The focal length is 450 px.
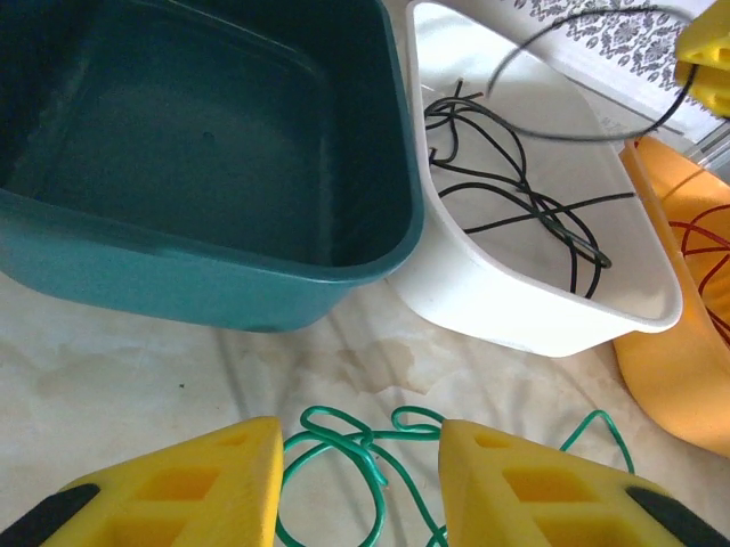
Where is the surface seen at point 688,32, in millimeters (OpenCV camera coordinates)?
(169, -125, 227)

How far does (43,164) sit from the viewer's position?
18.3cm

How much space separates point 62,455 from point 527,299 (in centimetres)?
17.8

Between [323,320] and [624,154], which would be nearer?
[323,320]

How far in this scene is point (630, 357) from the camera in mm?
270

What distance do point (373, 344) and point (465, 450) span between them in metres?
0.136

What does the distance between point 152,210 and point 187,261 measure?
0.088 meters

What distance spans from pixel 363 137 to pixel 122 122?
118 mm

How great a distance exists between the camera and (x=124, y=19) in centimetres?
24.8

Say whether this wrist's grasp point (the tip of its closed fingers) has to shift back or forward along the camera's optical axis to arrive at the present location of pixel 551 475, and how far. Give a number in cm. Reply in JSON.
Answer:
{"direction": "back", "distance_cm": 2.3}

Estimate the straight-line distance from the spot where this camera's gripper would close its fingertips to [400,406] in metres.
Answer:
0.110

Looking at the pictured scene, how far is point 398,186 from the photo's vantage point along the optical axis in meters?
0.187

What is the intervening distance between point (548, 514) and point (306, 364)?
140 millimetres

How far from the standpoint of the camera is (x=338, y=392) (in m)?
0.190

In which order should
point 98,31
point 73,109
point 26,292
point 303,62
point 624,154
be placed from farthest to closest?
1. point 624,154
2. point 303,62
3. point 98,31
4. point 73,109
5. point 26,292

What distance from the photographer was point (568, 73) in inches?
23.04

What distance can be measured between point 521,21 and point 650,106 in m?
0.260

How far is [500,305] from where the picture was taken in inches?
7.82

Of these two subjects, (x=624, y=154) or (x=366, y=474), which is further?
(x=624, y=154)

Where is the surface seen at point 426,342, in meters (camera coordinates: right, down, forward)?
(0.034, 0.033, 0.226)

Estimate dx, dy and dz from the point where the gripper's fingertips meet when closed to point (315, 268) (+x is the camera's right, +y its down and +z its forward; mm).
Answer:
(-13, -37, 40)

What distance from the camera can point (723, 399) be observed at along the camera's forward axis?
226mm

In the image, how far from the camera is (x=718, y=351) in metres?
0.222

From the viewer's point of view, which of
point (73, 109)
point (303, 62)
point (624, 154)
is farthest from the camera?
point (624, 154)

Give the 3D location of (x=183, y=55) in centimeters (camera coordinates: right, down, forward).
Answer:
(-10.1, -12.9, 25.8)

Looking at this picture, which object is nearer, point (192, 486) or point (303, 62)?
point (192, 486)

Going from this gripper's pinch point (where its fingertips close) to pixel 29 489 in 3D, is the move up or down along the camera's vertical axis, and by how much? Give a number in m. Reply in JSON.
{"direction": "down", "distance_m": 0.028}
